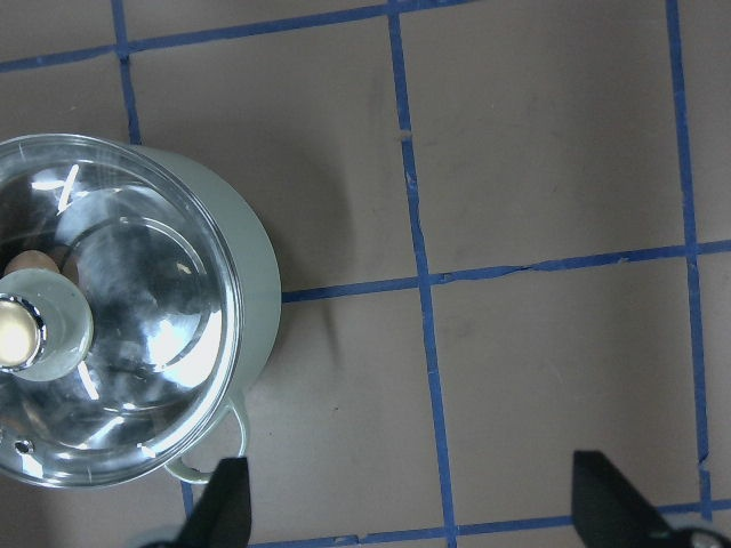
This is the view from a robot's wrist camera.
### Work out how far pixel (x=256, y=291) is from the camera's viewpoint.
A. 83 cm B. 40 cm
B. 40 cm

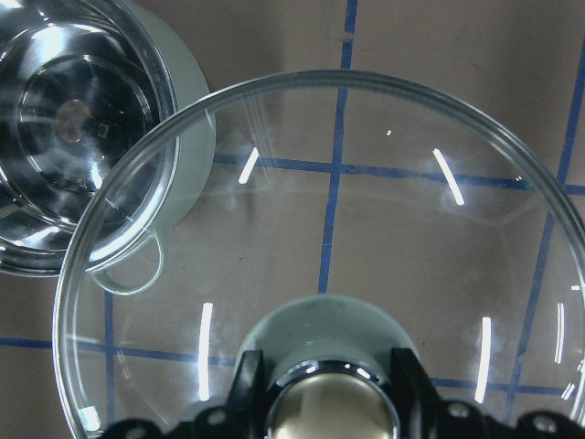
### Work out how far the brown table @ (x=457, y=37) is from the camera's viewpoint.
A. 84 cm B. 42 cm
B. 42 cm

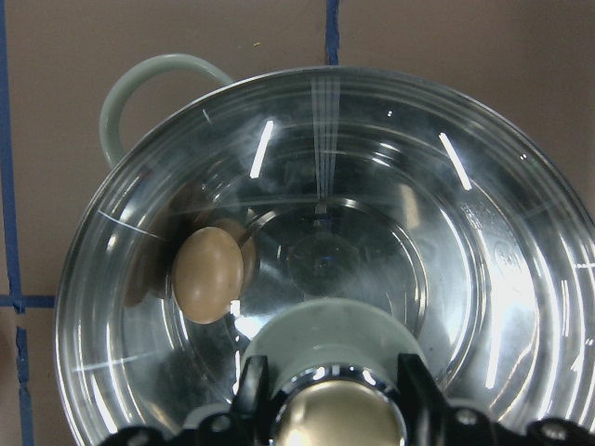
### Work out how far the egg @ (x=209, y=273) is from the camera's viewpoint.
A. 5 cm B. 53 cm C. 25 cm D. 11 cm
C. 25 cm

